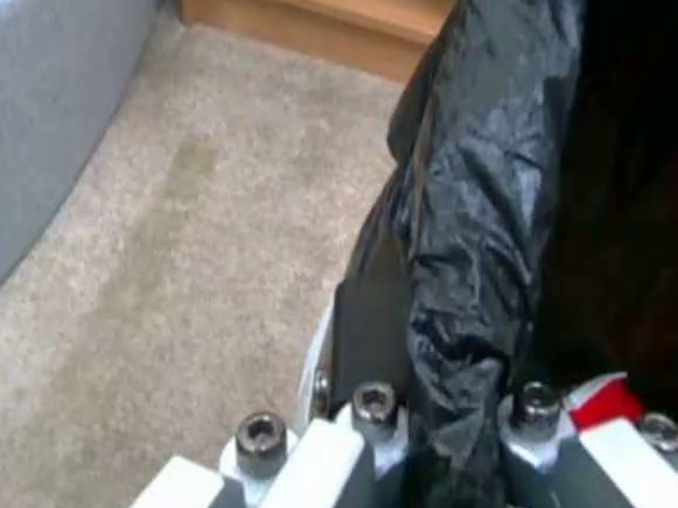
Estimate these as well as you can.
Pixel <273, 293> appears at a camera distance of 54.5 cm.
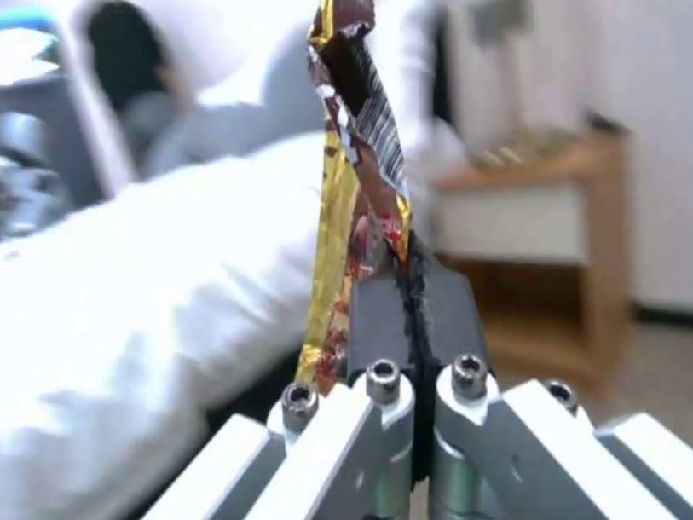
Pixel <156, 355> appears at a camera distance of 65.5 cm.
